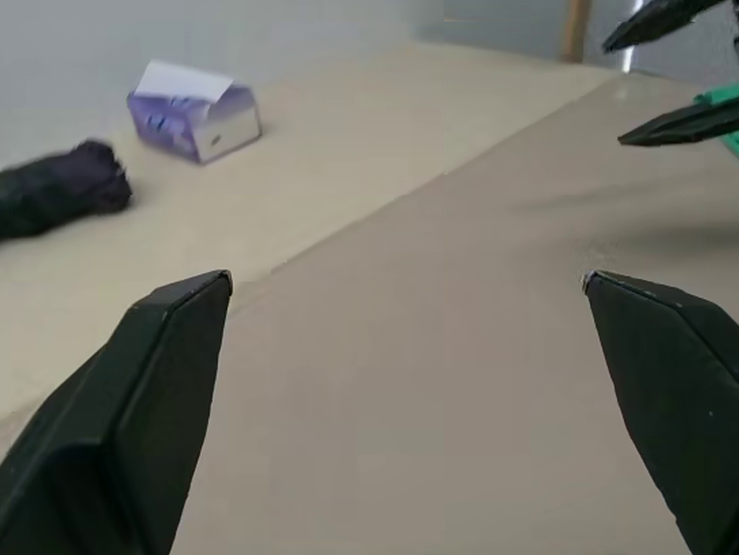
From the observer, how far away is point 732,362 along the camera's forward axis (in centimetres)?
6.9

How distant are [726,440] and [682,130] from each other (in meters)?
0.295

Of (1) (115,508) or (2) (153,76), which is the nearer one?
(1) (115,508)

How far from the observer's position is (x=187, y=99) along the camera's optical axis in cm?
54.2

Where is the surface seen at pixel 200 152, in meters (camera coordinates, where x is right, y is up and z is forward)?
(-0.176, 0.131, 0.548)

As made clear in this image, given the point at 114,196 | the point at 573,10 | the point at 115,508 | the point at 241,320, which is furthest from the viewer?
the point at 573,10

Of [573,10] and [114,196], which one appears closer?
[114,196]

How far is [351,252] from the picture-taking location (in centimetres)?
39.7

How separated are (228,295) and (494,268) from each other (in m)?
0.286

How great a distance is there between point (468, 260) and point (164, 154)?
37.7cm

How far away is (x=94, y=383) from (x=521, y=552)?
0.192 m

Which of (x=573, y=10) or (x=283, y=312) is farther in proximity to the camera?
(x=573, y=10)

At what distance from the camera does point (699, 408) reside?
0.073m

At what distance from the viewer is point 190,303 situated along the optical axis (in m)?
0.082

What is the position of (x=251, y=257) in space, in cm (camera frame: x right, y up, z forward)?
(-8.9, 1.5, 40.0)

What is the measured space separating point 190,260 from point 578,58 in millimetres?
697

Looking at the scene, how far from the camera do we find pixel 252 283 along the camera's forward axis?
373mm

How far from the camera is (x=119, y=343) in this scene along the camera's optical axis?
0.233 feet

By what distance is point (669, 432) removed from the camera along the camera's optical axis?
0.260ft

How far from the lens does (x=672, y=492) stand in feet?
0.260

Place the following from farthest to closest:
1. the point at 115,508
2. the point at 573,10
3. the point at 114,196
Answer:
1. the point at 573,10
2. the point at 114,196
3. the point at 115,508

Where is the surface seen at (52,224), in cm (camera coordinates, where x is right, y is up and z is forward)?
(-27.8, 4.7, 45.6)

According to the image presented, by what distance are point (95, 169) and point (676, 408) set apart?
48.5 cm
